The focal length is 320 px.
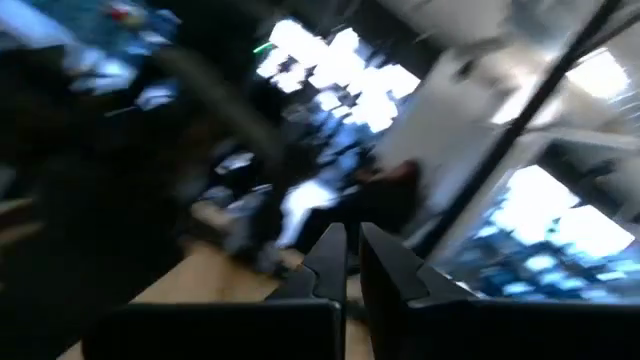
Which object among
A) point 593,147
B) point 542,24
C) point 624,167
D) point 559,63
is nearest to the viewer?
point 559,63

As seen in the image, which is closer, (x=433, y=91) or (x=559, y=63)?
(x=559, y=63)

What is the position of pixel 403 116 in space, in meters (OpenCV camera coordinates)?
(1.081, -0.885, 4.304)

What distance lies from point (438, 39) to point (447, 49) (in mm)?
175

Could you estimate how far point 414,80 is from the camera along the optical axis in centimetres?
422.1

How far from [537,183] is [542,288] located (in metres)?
1.43

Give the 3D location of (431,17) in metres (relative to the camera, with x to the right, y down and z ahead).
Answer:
(1.339, -2.028, 3.940)

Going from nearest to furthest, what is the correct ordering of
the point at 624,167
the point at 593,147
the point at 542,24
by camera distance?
1. the point at 542,24
2. the point at 593,147
3. the point at 624,167

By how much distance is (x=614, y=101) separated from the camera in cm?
265.8

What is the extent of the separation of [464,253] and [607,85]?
2.54 metres

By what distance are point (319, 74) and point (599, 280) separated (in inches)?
176.96

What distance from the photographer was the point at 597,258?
4210mm

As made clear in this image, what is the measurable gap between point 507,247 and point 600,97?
2311mm

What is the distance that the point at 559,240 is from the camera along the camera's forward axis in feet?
14.09

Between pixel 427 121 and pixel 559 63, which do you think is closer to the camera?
pixel 559 63

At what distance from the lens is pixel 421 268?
0.264 ft

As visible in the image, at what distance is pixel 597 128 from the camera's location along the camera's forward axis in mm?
2982

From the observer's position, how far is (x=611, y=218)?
13.769ft

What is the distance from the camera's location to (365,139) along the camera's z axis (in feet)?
13.95

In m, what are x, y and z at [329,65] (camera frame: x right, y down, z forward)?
(0.095, -1.496, 4.118)

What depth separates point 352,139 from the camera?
4242 millimetres

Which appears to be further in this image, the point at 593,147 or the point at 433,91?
the point at 433,91

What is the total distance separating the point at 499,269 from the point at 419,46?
3175 millimetres
